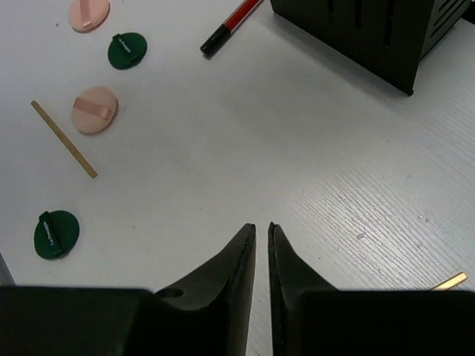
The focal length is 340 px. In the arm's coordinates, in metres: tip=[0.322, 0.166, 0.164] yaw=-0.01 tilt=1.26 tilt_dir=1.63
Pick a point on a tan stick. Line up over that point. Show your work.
Tan stick: at (35, 105)
Spot straight below the gripper: (304, 275)
Offset right in the picture ≈ -0.334 m
Offset up in the picture ≈ 0.214 m
Picture right, in the arm's axes = (cos(yaw), sin(yaw)) = (cos(-0.01), sin(-0.01)) = (1.000, -0.010)
Picture up, in the arm's axes = (-sin(yaw), cos(yaw)) = (0.010, 1.000)
Move = offset right × picture right + offset up × picture up = -0.334 × (1.000, -0.010) + 0.214 × (0.010, 1.000) = (-0.332, 0.217) m
Goal = tip + move = (0.322, 0.166) + (-0.332, 0.217) = (-0.010, 0.383) m
Length of the move = √((-0.332)² + 0.217²) = 0.397 m
Lined up before moving (within 0.02 m)? 0.397 ≥ 0.02, so no
